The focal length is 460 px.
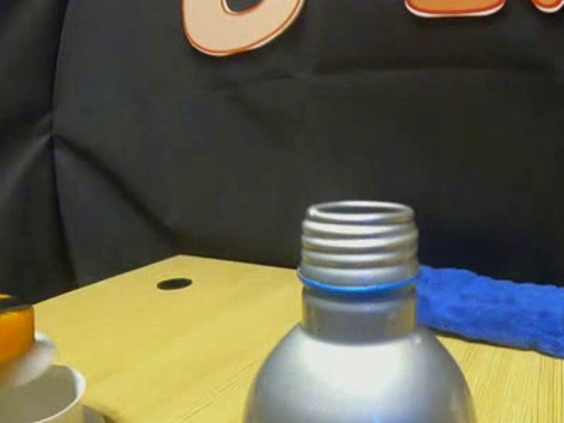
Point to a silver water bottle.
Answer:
(360,420)

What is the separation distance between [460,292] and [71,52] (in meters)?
0.83

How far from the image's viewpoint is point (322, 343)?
91 millimetres

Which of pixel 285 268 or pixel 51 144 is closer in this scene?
pixel 285 268

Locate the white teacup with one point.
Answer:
[38, 413]

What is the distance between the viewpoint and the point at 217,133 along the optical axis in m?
0.62

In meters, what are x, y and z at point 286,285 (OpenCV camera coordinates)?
(0.005, 0.103, 0.553)

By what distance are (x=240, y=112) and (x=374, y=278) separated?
1.775 ft

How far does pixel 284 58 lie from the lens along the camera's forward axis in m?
0.54

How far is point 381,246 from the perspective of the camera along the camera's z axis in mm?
86

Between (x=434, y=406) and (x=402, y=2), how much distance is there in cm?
47.7

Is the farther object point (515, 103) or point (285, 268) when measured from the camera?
point (285, 268)

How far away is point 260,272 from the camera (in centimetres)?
61.4

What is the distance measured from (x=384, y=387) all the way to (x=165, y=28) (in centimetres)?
71.0

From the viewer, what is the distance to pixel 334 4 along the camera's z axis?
48.3cm

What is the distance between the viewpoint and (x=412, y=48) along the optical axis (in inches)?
17.44

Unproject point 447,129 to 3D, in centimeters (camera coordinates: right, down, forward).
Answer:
(16.6, -10.3, 44.3)

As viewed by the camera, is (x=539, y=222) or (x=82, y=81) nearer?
(x=539, y=222)

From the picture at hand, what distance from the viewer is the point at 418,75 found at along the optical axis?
44.7 cm
